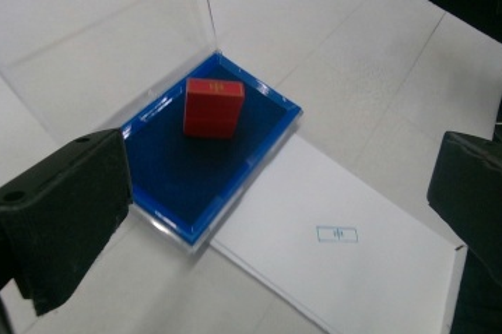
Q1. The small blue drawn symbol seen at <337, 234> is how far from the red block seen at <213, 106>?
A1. around 11.7 centimetres

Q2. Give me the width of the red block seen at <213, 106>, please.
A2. around 3.2 centimetres

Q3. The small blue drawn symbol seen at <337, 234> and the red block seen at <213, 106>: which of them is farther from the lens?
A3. the small blue drawn symbol

